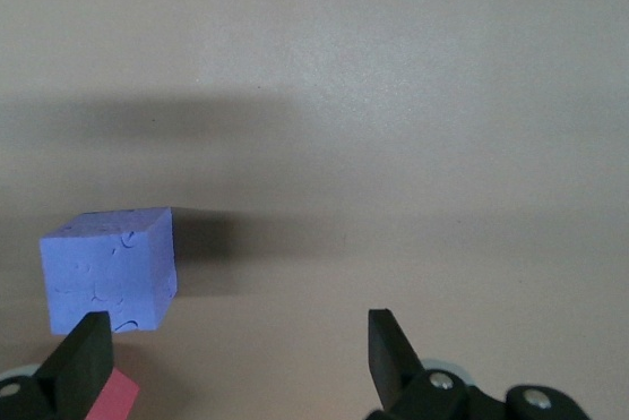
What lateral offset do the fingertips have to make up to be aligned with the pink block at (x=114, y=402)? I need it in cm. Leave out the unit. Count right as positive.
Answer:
-9
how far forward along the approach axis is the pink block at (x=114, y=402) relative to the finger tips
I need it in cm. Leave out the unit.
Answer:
12
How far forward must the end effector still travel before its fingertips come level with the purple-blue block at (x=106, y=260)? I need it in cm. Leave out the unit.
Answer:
8
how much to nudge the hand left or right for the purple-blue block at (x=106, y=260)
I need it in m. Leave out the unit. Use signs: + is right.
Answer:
-0.08
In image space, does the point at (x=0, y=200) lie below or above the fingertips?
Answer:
above
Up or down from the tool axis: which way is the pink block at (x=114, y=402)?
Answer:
down
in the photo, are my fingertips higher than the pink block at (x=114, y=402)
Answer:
yes
